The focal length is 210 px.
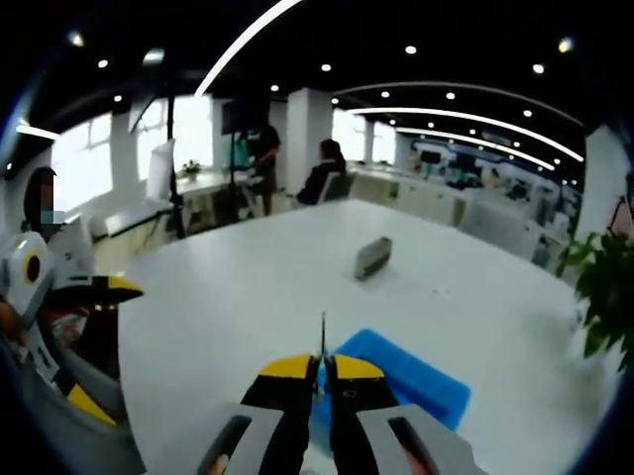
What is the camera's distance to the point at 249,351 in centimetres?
27.6

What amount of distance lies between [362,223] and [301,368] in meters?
0.76

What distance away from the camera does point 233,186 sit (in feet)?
5.54

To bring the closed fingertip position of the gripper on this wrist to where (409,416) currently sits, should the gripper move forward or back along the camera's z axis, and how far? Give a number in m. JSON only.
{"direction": "back", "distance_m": 0.079}

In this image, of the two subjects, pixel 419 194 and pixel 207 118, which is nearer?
pixel 419 194

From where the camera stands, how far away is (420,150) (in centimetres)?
457.4

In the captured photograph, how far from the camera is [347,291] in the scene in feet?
1.38

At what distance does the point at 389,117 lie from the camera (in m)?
4.96

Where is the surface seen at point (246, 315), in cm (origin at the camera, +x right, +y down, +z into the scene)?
(-13.1, 11.3, 34.6)

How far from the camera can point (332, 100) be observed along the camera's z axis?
370.2 centimetres

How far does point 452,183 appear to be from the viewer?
165.71 inches

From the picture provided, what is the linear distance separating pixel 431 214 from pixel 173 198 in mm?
2574

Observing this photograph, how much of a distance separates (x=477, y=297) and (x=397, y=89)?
4506 mm

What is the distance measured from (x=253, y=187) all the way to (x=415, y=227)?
197.1cm

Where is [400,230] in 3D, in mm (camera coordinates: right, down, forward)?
(309, -83, 760)

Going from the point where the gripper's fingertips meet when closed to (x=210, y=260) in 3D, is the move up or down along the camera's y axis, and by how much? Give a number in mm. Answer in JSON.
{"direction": "up", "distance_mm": 37}

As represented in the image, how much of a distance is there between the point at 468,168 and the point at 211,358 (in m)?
5.80

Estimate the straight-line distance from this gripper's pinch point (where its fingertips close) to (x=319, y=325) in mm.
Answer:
220

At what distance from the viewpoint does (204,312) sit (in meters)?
0.34

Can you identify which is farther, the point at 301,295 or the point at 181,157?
the point at 181,157

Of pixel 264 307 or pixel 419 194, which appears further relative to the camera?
pixel 419 194

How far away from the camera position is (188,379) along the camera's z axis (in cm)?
21.1

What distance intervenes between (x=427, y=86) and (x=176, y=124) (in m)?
4.79

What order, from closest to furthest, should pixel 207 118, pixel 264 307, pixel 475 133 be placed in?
pixel 264 307
pixel 207 118
pixel 475 133

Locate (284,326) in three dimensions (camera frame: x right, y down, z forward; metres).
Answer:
(-0.058, 0.124, 0.331)

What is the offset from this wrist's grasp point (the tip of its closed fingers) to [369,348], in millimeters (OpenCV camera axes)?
(63, 70, 133)

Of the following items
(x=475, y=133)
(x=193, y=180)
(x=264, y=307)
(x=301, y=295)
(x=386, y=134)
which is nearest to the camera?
(x=264, y=307)
